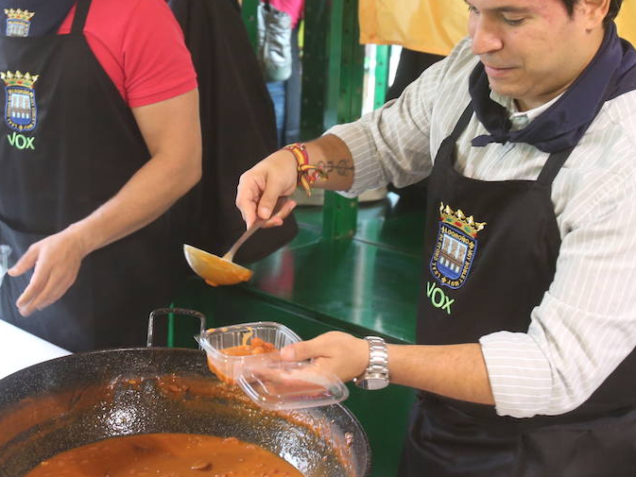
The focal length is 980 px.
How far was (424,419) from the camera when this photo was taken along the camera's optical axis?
1828 mm

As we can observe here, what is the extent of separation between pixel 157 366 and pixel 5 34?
1054 mm

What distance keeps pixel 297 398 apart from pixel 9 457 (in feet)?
1.57

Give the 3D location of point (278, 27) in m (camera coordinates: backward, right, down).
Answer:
(-5.12, -0.21, -1.12)

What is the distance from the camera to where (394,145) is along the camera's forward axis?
1916 millimetres

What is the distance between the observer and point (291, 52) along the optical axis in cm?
529

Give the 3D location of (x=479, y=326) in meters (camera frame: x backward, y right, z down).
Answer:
(-1.64, 0.26, 0.14)

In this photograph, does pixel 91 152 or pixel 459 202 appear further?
pixel 91 152

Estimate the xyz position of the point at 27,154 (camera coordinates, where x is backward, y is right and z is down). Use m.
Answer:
(-2.31, -0.70, -0.20)

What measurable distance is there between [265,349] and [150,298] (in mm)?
1136

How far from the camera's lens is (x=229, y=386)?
1611mm

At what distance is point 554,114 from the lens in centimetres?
148

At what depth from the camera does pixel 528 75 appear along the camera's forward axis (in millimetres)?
1473

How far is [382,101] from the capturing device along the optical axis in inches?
193

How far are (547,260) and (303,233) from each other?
2.23 metres

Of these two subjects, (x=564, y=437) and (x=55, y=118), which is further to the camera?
(x=55, y=118)

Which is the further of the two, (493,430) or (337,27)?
(337,27)

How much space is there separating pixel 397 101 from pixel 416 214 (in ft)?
7.07

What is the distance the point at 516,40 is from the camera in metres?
1.42

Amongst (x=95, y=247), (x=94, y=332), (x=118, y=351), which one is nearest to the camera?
(x=118, y=351)

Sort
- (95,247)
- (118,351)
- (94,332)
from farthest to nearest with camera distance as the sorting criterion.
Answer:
(94,332), (95,247), (118,351)

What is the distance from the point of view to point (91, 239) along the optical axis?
202 cm

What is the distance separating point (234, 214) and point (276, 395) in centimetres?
146
